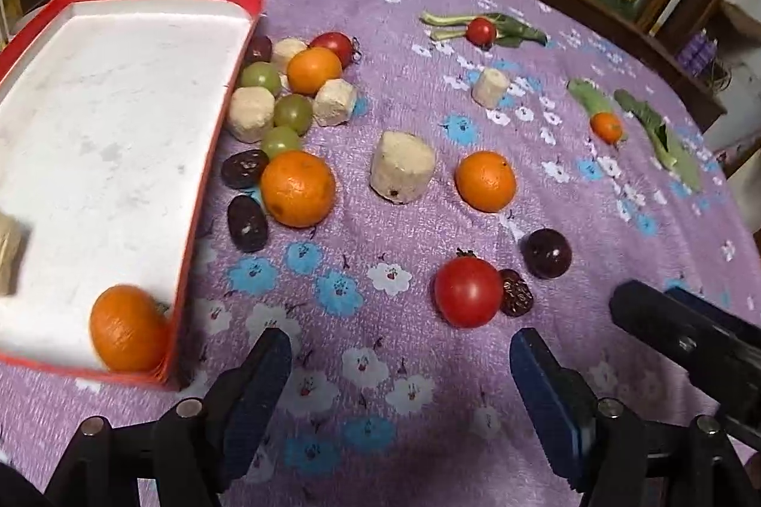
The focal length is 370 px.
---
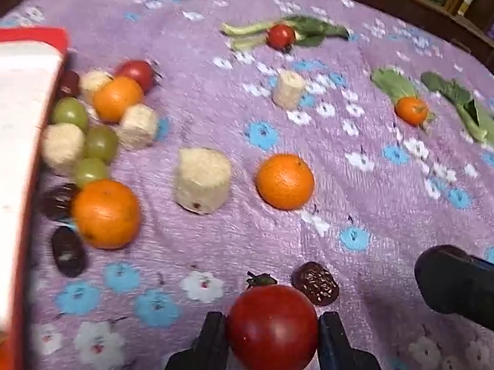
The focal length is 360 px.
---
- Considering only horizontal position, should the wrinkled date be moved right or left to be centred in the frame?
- Right.
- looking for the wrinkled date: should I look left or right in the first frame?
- Right.
